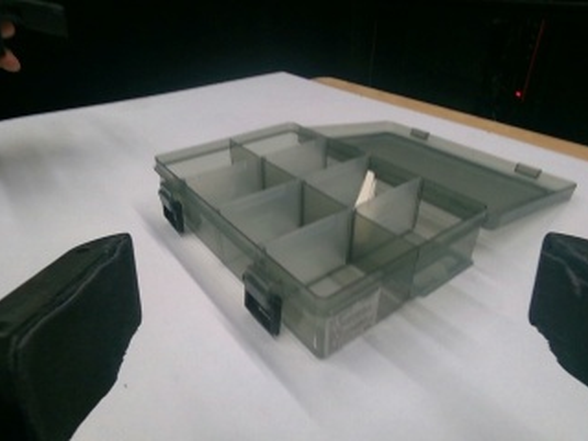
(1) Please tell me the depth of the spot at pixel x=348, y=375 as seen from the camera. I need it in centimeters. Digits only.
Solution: 18.4
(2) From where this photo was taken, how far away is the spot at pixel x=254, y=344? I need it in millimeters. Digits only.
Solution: 201
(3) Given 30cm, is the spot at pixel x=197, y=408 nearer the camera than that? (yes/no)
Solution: Yes
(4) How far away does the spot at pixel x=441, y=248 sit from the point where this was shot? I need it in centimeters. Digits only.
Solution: 20.6
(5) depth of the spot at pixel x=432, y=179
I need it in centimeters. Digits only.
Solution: 34.4
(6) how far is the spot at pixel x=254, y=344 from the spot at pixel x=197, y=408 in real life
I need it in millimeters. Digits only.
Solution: 41
